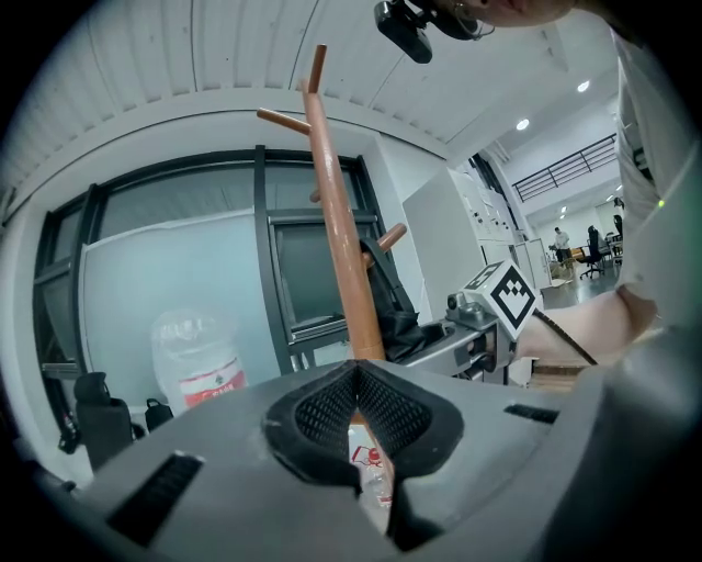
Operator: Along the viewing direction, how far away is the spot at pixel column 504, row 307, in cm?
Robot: Roughly 13.4 centimeters from the viewpoint.
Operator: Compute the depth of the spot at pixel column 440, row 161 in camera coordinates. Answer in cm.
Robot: The camera is 168.9 centimeters from the spot at pixel column 440, row 161.
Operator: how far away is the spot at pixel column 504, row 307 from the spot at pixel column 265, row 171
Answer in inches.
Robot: It comes to 67.7 inches.
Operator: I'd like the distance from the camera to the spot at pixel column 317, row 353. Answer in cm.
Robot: 113.3 centimeters, roughly.
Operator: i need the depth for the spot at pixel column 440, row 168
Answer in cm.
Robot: I'd say 163.8 centimeters.
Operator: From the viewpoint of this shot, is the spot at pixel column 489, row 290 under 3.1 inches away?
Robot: no
